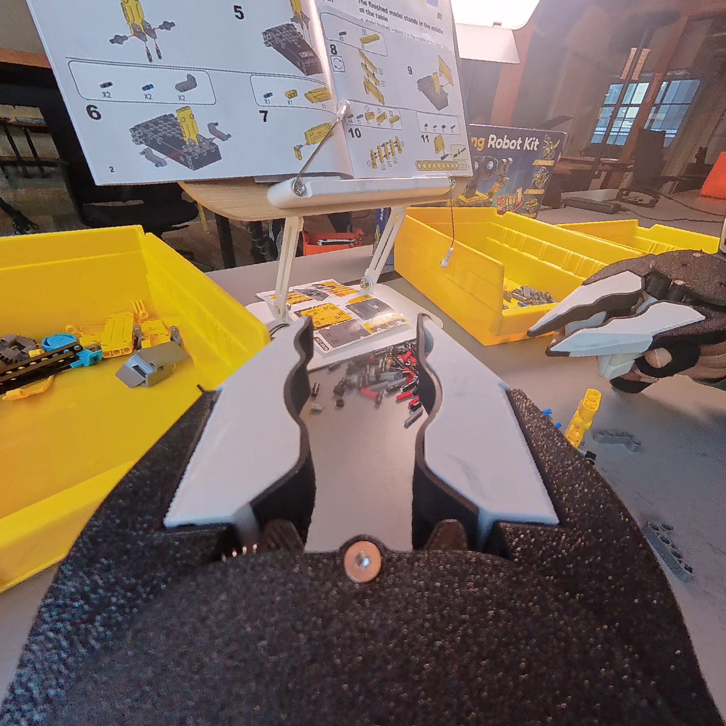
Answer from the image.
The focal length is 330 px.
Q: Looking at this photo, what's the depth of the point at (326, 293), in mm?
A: 462 millimeters.
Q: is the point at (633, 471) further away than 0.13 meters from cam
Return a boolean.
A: True
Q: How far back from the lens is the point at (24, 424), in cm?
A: 25.3 centimeters.
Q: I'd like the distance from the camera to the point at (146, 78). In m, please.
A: 0.192 meters.
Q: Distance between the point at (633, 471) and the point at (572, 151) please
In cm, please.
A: 584.4 centimeters.
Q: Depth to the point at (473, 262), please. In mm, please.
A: 357 millimeters.
